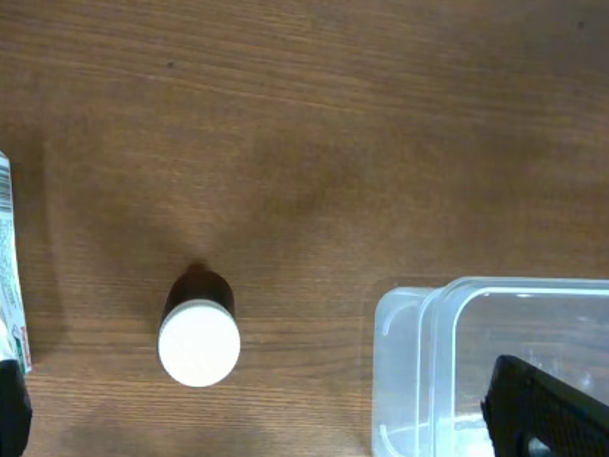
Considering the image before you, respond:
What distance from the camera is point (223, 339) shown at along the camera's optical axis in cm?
17.3

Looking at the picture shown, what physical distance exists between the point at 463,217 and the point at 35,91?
0.920ft

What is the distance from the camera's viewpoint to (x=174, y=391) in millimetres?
273

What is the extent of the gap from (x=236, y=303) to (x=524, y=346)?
0.639 feet

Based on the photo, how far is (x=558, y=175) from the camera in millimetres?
347

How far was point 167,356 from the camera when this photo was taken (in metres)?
0.168

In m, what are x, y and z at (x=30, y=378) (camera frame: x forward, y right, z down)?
(0.254, -0.154, 0.084)

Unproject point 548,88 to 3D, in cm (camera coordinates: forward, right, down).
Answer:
(35.1, 17.3, -10.0)

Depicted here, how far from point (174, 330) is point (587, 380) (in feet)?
0.983

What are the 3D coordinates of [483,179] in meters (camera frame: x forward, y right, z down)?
(0.332, 0.120, -0.033)

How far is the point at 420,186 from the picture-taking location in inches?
12.62

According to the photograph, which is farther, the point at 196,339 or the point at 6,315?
the point at 6,315

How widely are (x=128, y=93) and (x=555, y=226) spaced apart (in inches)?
11.74

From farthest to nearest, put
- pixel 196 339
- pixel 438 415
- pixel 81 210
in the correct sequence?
pixel 81 210
pixel 438 415
pixel 196 339

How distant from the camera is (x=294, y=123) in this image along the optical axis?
0.303 metres

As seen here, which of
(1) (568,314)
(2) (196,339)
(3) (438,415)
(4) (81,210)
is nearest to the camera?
(2) (196,339)

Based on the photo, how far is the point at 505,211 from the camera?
33.4 cm

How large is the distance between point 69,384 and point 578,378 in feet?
1.072

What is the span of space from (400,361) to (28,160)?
25.5cm

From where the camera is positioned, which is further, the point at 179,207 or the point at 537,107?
the point at 537,107

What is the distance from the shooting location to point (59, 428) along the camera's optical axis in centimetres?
25.6

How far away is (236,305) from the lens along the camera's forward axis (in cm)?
28.5

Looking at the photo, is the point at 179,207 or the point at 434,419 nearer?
the point at 434,419
